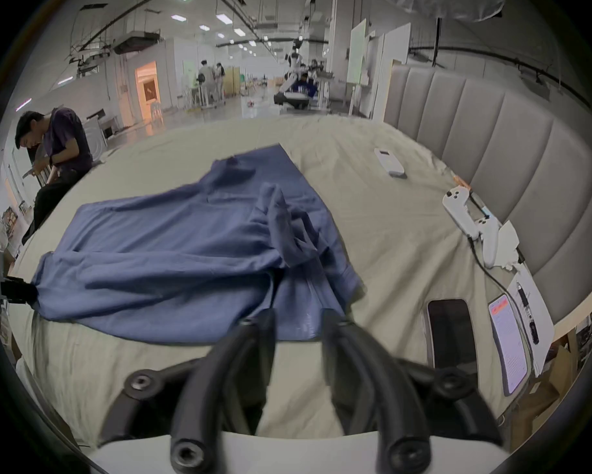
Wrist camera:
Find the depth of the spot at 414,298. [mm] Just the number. 180
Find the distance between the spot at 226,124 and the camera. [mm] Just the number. 662
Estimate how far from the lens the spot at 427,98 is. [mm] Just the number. 430
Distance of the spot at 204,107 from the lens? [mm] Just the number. 3971
